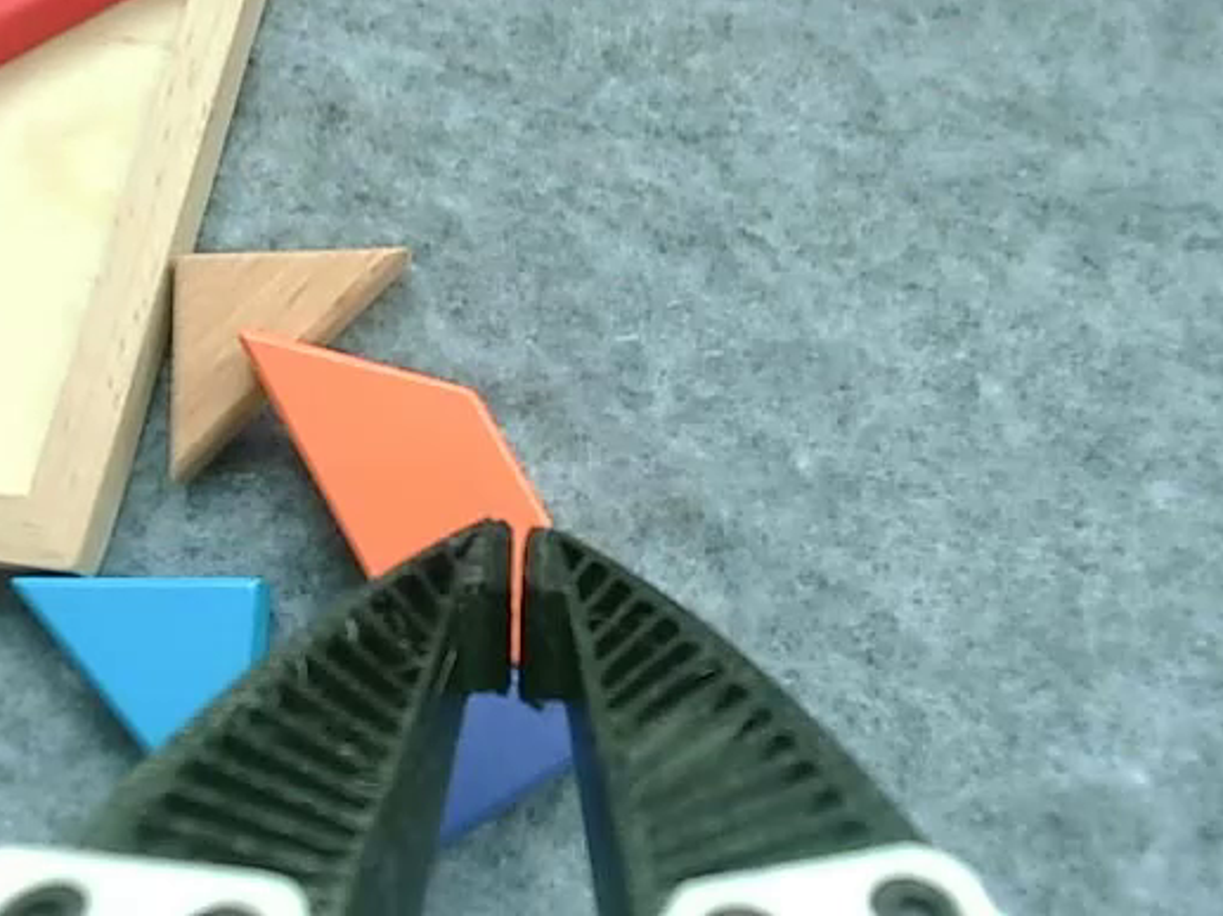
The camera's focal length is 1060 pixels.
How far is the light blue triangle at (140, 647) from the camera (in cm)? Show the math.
True size ≈ 2.1 cm
Opposite edges: (140, 578), (140, 744)
Size in the image = 744 - 578 = 166 px
Depth = focal length × true size / size in the image = 1060 × 2.1 / 166 = 13.4 cm
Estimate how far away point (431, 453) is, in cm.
14.8
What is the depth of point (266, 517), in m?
0.16
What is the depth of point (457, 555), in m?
0.12
